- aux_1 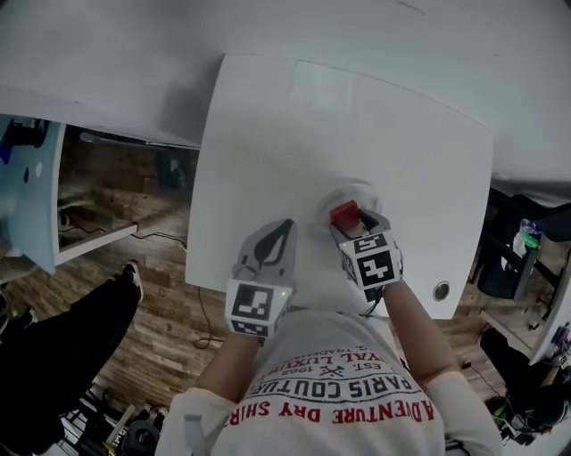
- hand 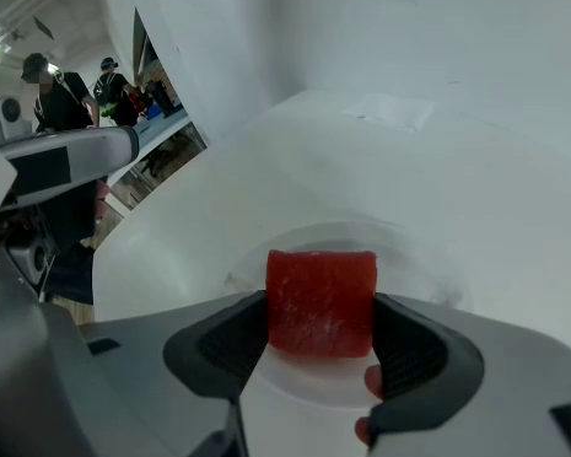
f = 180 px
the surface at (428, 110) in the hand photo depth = 203 mm
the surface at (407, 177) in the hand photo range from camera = 167 mm
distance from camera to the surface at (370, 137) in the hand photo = 217 mm
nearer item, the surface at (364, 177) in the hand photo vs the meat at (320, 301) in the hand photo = the meat at (320, 301) in the hand photo
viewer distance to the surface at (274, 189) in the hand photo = 225 mm
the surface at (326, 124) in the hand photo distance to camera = 268 mm
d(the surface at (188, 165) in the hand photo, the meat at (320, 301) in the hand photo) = 350 mm
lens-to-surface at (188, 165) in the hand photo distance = 332 mm
